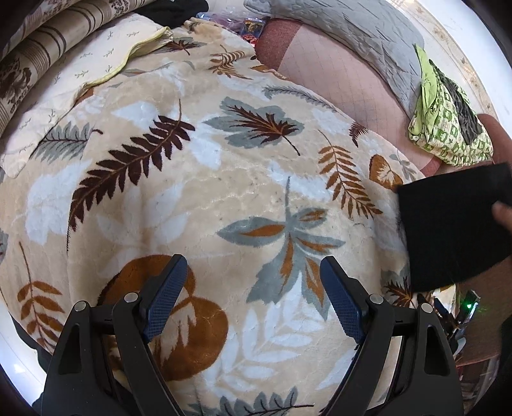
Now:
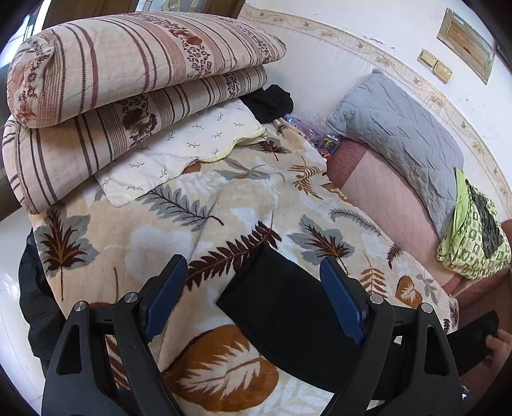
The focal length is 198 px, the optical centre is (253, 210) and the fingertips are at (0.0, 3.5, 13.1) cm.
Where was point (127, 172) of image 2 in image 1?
[18, 137]
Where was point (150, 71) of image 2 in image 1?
out of view
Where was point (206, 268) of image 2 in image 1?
[87, 193]
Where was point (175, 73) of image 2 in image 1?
out of view
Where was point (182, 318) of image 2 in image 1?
[75, 269]
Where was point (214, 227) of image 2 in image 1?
[92, 141]
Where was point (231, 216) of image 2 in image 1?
[113, 119]
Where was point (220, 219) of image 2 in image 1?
[99, 129]
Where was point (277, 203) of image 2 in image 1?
[184, 90]
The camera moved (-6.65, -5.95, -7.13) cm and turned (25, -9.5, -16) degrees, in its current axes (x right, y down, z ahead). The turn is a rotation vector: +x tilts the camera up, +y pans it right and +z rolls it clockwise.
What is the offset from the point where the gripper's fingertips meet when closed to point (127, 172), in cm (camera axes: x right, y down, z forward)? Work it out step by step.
In image 1: (18, 137)
Lens distortion: too large to triangulate
Depth ≈ 27.0 cm
Right of the camera ≈ -20.4 cm
Down from the camera ≈ -6.1 cm
From the fingertips = (right, down, depth) − fingertips = (-20.4, -6.1, 27.0) − (0.0, 3.5, 13.1) = (-20.4, -9.6, 13.9) cm
Between the fingers? no
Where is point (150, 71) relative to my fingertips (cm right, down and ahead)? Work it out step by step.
In image 1: out of view, so can't triangulate
Depth ≈ 16.5 cm
Right of the camera ≈ -12.0 cm
Down from the camera ≈ -16.2 cm
From the fingertips = (right, down, depth) − fingertips = (-12.0, -16.2, 16.5) − (0.0, 3.5, 13.1) = (-12.0, -19.7, 3.4) cm
Between the fingers? no
